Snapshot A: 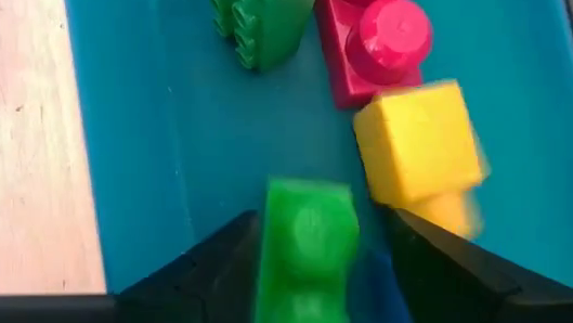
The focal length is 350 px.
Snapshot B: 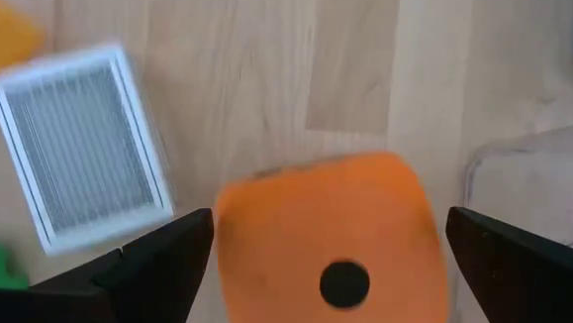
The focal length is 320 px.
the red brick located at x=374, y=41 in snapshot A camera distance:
11.9cm.
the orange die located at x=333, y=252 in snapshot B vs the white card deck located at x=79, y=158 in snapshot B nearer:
The orange die.
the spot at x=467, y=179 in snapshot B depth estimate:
18.8cm.
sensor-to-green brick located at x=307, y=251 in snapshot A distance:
10.2cm.
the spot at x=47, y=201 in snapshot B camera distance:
15.7cm.
